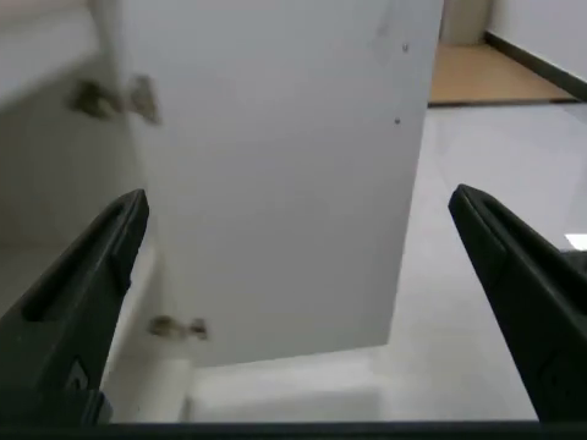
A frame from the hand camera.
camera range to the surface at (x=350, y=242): 65 cm
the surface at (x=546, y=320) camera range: 9 cm
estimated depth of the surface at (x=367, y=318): 74 cm
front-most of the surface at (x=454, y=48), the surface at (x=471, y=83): the surface at (x=471, y=83)
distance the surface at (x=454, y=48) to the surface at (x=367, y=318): 217 cm
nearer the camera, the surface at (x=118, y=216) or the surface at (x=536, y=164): the surface at (x=118, y=216)
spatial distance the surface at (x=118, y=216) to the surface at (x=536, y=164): 140 cm
